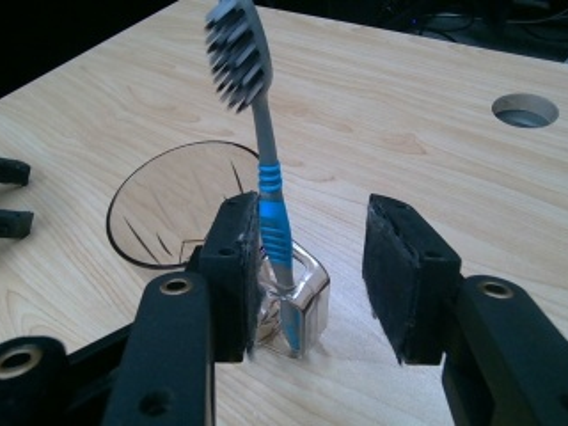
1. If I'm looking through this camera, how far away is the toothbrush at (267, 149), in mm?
Approximately 131 mm
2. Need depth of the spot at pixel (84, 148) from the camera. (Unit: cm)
Approximately 38.9 cm
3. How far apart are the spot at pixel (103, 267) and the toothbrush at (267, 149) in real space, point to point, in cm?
Approximately 20.9 cm
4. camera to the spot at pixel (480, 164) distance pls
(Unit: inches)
Approximately 11.6 in
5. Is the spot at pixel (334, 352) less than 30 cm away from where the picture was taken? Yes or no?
Yes
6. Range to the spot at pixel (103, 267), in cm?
Approximately 28.4 cm
